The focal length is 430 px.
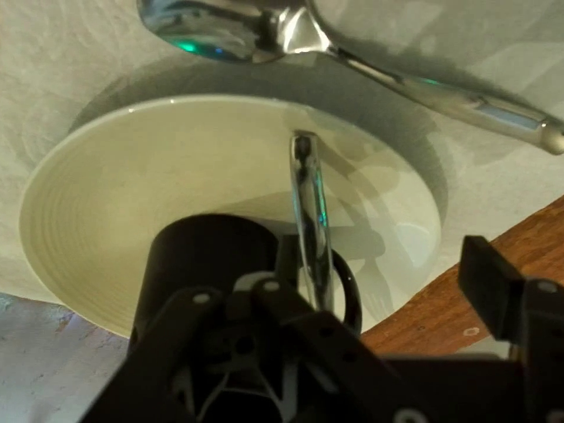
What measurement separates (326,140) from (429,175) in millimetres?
72

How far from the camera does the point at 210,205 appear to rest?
233mm

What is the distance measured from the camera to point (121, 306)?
0.281m

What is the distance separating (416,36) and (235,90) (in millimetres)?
78

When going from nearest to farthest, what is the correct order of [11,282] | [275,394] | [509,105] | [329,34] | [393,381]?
[393,381]
[275,394]
[329,34]
[509,105]
[11,282]

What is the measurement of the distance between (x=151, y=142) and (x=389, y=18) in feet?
0.363

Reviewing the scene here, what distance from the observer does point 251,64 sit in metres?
0.180

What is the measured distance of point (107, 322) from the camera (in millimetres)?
280

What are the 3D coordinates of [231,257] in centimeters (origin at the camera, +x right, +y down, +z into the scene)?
(-2.6, 2.4, 22.2)

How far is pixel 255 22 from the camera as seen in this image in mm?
147

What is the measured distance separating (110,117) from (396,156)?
0.115 metres

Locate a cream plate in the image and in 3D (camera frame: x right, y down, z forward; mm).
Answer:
(116, 171), at (-77, -19, 204)

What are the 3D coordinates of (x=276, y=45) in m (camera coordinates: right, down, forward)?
(-0.002, -0.059, 0.154)

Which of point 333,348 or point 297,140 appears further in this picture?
point 297,140

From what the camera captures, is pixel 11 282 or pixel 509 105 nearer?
pixel 509 105

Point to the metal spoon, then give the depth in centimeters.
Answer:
[418, 90], 18.1 centimeters

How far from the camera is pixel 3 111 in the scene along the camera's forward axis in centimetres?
19.4

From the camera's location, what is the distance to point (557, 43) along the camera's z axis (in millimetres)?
176

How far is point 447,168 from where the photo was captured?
22.4cm
